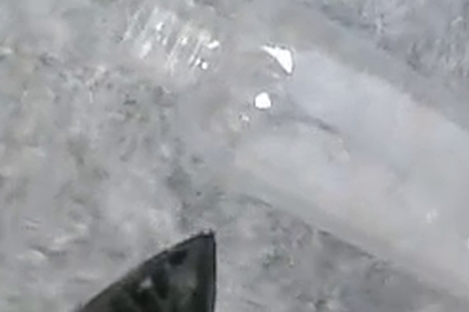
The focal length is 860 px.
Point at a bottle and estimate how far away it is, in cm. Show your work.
Pixel: (309, 124)
Edge pixels: (311, 223), (392, 62)
Size in the image = sqrt((392 - 311)^2 + (223 - 62)^2) = 180 px
Physical size ≈ 4.6 cm
Depth = focal length * physical size / size in the image = 860 * 4.6 / 180 = 22.0 cm
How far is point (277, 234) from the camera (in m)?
0.217
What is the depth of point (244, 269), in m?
0.216
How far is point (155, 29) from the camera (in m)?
0.195
